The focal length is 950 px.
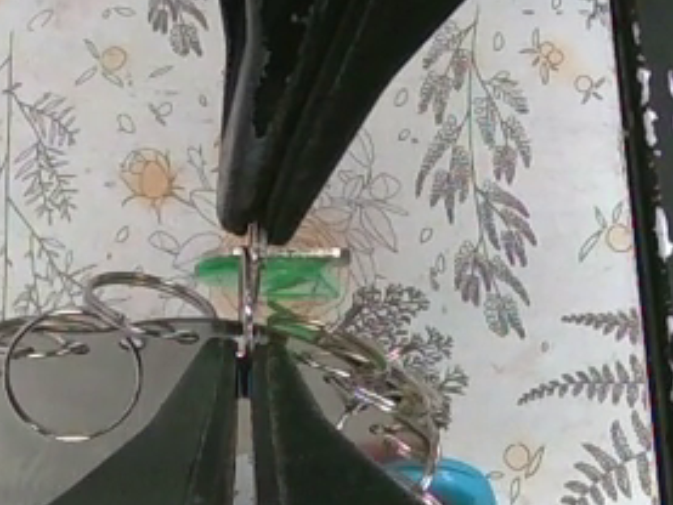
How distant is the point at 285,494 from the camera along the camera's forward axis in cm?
8.7

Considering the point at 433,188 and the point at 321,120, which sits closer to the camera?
the point at 321,120

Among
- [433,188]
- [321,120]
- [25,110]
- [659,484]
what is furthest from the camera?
[25,110]

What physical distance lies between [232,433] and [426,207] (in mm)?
191

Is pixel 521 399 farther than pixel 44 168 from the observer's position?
No

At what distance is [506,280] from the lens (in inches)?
11.41

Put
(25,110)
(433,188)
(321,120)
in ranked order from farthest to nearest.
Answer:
1. (25,110)
2. (433,188)
3. (321,120)

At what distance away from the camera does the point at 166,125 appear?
1.030 ft

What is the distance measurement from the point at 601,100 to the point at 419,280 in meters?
0.082

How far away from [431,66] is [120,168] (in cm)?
10.8

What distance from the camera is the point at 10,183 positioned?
0.313 metres

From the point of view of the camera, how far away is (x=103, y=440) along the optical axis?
0.167 meters

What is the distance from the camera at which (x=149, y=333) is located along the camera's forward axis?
15.6 centimetres

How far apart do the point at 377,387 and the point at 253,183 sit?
0.193 ft

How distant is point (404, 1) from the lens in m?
0.110

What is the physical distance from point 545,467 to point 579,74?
12.3cm

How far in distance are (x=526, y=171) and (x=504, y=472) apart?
92 millimetres

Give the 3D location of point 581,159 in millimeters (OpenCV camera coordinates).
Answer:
(75, -29, 298)

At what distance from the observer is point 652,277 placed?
0.941 ft

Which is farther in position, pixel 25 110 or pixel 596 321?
pixel 25 110

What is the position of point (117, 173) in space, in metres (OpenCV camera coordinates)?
(-0.073, -0.026, 0.311)

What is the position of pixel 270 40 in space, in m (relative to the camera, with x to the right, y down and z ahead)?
(-0.008, -0.026, 0.115)

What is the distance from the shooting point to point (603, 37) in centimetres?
30.9
